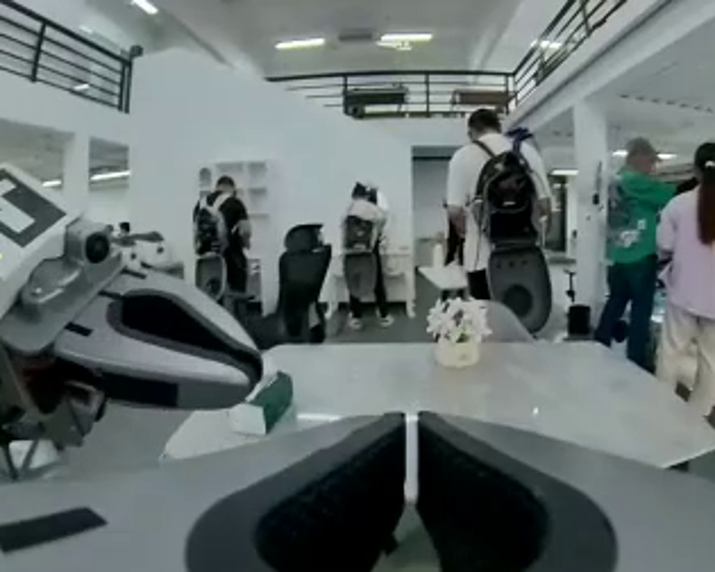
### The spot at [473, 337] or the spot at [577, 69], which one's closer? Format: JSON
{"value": "spot at [473, 337]"}

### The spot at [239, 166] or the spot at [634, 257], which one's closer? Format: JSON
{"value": "spot at [634, 257]"}

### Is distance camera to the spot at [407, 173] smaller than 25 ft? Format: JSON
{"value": true}

